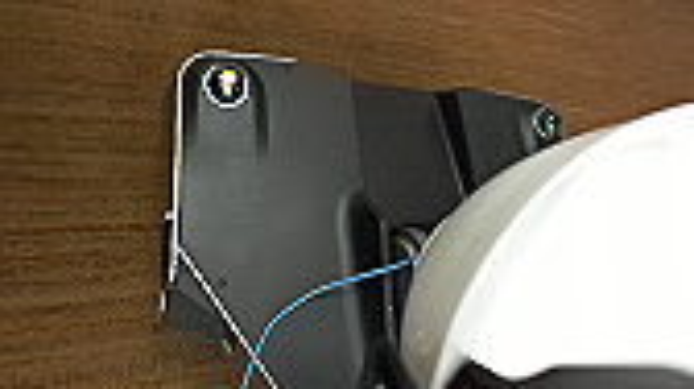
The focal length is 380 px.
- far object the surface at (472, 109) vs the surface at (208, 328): the surface at (472, 109)
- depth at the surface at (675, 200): 15 cm
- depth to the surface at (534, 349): 15 cm
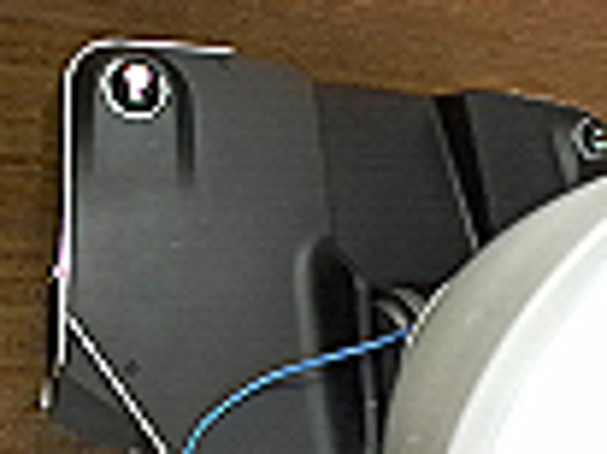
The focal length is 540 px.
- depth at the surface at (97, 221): 42 cm
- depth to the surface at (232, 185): 47 cm
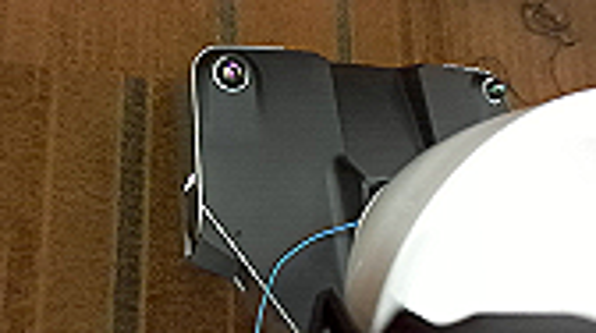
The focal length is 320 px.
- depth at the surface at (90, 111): 66 cm
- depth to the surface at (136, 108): 68 cm
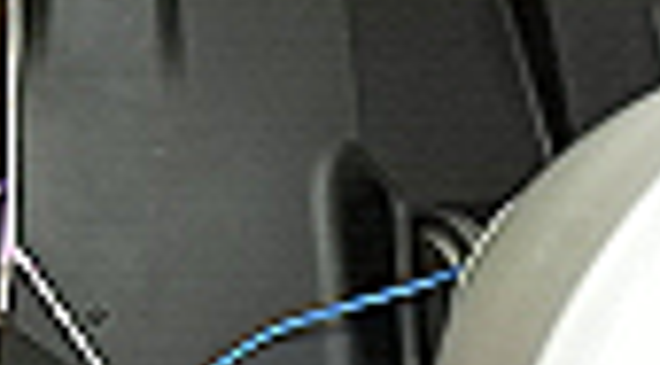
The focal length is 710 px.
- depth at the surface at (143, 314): 41 cm
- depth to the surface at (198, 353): 41 cm
